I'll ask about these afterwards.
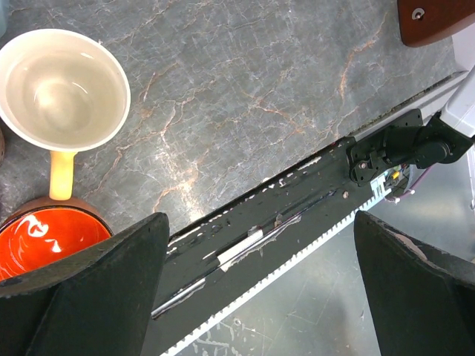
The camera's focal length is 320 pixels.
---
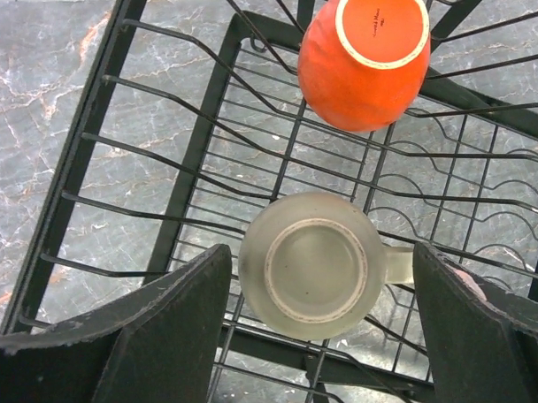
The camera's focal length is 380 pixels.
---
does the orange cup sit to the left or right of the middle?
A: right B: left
A
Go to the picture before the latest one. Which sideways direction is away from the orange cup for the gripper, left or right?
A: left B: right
B
